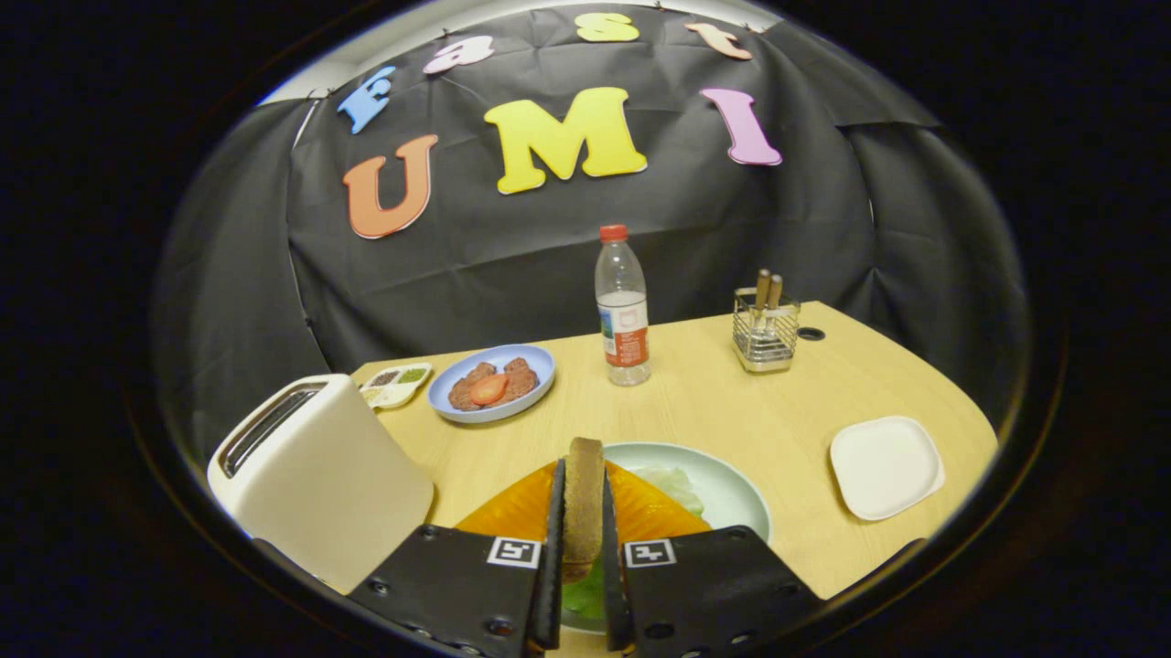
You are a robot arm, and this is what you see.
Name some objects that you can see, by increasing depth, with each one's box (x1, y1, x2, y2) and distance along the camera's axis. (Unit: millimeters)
1. light green plate: [562, 442, 772, 634]; 172 mm
2. clear plastic bottle: [595, 225, 650, 386]; 344 mm
3. metal wire basket: [733, 287, 800, 372]; 360 mm
4. tomato slice: [469, 373, 508, 405]; 385 mm
5. cooked meat patty: [448, 362, 497, 411]; 391 mm
6. cooked meat patty: [487, 358, 538, 408]; 415 mm
7. white square plate: [360, 362, 432, 410]; 417 mm
8. blue plate: [427, 345, 555, 423]; 475 mm
9. yellow letter: [485, 87, 647, 195]; 515 mm

